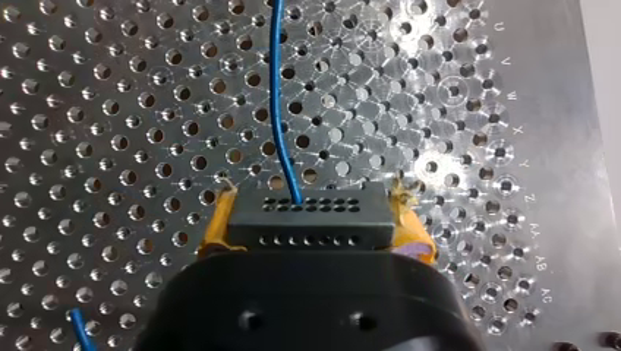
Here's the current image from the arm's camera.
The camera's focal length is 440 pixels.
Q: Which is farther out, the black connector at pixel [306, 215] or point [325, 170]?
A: point [325, 170]
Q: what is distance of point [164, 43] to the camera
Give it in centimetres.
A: 24.6
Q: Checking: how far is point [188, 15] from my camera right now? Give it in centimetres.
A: 24.6
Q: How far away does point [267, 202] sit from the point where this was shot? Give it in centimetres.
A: 11.9
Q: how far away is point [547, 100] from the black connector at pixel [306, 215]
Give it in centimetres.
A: 21.0
